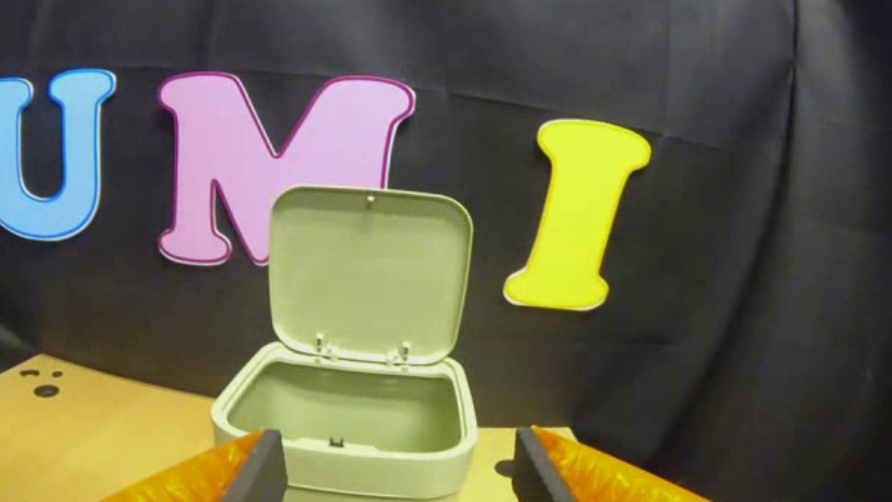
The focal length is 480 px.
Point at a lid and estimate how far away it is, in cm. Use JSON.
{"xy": [369, 268], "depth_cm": 45.1}
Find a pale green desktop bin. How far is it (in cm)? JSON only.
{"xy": [355, 382], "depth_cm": 50.3}
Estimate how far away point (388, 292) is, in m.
0.459
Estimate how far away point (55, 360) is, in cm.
78.2
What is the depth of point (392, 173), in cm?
58.7
